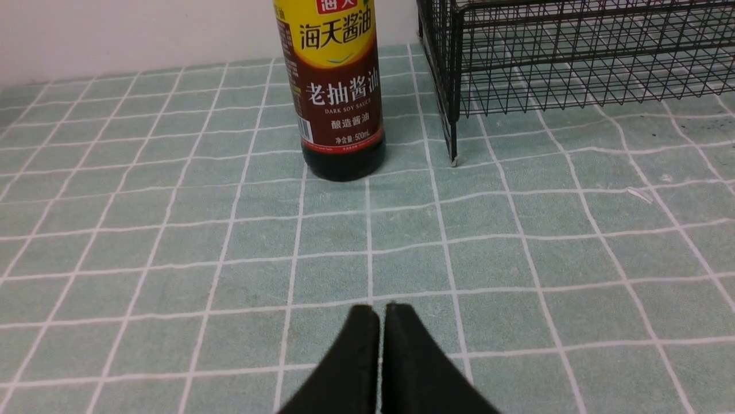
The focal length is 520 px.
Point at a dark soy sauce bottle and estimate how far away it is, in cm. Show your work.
Pixel: (339, 86)
Opposite edges: (290, 88), (380, 81)
Apparent size = √((380 − 290)² + (88 − 81)²) = 90 px
Physical size ≈ 5.9 cm
Distance from the camera = focal length × physical size ÷ apparent size = 520 × 5.9 ÷ 90 = 34.1 cm
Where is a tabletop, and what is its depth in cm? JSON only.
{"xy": [173, 241], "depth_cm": 33.4}
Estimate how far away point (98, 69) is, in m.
0.54
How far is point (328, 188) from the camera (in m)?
0.37
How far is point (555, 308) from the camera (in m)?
0.27
